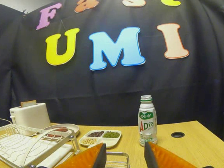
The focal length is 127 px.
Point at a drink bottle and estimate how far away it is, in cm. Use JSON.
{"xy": [147, 120], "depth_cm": 38.0}
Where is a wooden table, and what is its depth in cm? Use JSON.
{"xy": [217, 159], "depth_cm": 24.1}
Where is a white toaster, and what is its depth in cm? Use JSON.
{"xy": [30, 114], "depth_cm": 47.8}
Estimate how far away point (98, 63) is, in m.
0.755
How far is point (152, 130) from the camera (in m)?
0.384
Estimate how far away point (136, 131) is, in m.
0.564
